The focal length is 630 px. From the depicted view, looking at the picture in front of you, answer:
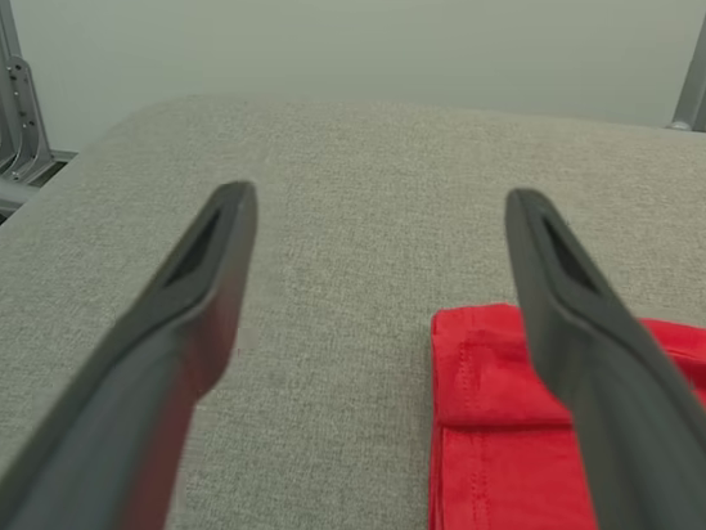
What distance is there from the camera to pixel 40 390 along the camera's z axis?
297 millimetres

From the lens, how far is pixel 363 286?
0.342m

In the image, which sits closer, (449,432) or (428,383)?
(449,432)

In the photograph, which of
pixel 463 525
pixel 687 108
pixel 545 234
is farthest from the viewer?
pixel 687 108

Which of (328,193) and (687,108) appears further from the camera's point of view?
(687,108)

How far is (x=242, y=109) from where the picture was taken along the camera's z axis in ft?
1.703

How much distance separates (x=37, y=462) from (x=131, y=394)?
0.011m

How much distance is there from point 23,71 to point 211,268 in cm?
98.1

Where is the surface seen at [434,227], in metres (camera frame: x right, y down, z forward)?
(0.049, -0.023, 0.381)

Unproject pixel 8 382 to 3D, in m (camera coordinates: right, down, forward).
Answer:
(-0.161, 0.054, 0.302)

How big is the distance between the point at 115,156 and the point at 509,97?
1.787 ft

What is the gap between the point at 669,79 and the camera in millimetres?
776

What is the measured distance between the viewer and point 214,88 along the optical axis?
87.6 centimetres

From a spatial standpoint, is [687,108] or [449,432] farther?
[687,108]

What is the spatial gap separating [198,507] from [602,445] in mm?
216

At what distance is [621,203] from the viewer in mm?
405

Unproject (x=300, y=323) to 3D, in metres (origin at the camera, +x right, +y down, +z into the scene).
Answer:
(-0.026, 0.028, 0.323)

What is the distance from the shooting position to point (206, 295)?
81 millimetres

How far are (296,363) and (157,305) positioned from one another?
229mm

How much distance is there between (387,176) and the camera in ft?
1.397

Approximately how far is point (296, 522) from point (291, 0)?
69.2cm

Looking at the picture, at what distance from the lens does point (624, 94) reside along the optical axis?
31.36 inches

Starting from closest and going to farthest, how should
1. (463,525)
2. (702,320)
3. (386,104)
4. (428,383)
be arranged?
(463,525)
(428,383)
(702,320)
(386,104)
